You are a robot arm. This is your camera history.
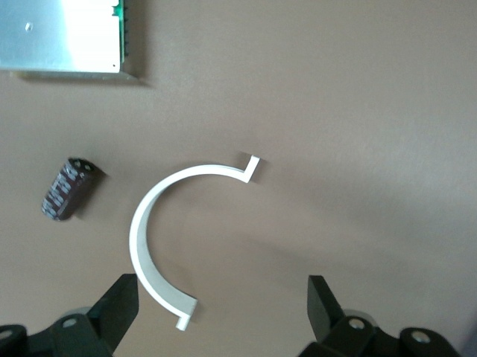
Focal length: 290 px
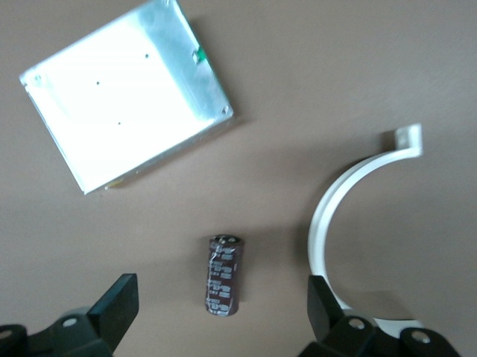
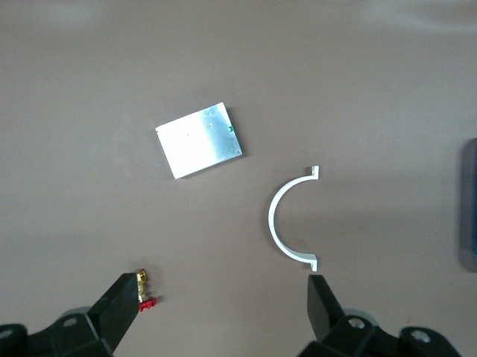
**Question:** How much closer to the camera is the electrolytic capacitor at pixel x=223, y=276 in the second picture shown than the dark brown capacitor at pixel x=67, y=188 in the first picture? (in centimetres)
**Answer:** 4.5

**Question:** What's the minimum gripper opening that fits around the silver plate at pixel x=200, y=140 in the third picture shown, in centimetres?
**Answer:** 13.0

